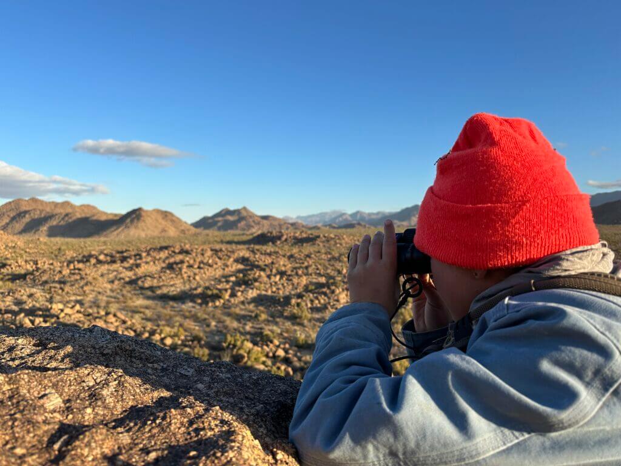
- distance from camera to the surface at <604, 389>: 50.0 centimeters
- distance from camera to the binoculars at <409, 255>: 75.1 centimeters
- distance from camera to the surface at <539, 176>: 61.8 centimeters
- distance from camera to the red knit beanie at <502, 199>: 61.6 centimeters
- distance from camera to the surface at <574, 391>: 49.9 centimeters
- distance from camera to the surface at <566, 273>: 58.8 centimeters
